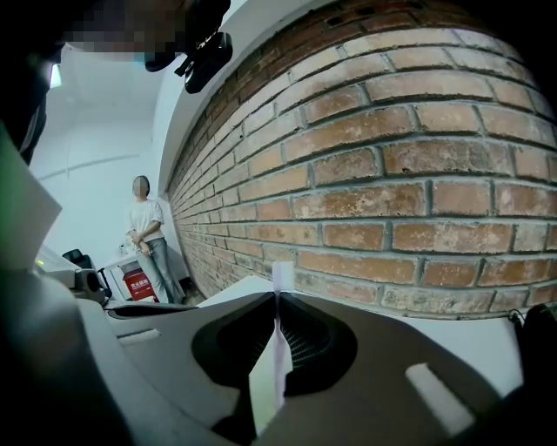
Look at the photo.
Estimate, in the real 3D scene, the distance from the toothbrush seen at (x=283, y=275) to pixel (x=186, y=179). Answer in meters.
0.934

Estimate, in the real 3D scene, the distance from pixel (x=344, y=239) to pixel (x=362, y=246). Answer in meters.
0.033

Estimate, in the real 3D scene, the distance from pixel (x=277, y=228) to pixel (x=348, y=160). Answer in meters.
0.206

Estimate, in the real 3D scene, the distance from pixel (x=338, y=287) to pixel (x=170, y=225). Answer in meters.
2.137

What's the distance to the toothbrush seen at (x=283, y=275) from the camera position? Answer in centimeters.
11.3

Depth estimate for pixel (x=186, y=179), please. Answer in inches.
28.8

